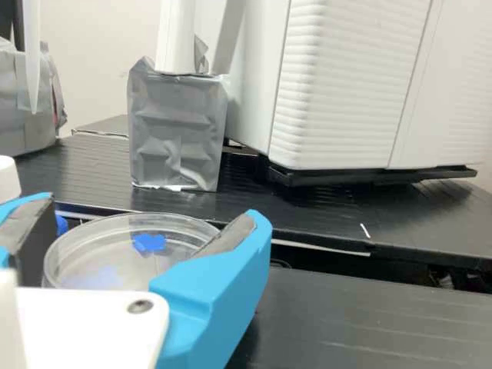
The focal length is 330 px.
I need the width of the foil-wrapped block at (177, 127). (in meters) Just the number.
0.093
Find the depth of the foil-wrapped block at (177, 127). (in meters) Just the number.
0.327
